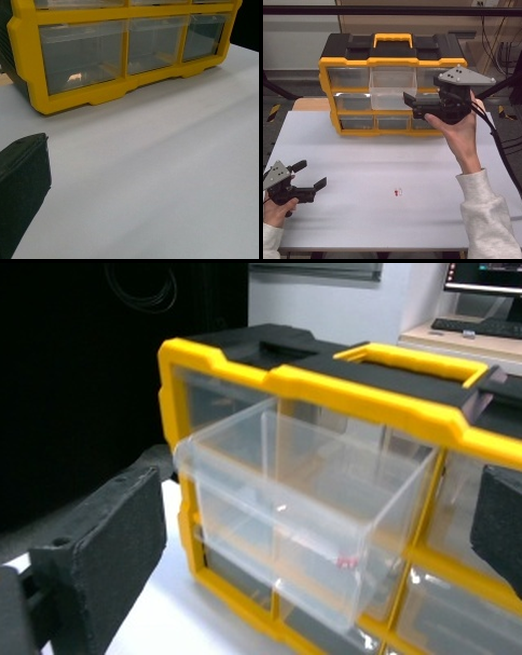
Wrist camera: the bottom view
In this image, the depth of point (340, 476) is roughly 235 millimeters.
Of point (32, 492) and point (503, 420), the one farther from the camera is point (32, 492).
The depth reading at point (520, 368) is 1089 millimeters.
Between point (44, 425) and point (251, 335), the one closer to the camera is point (251, 335).
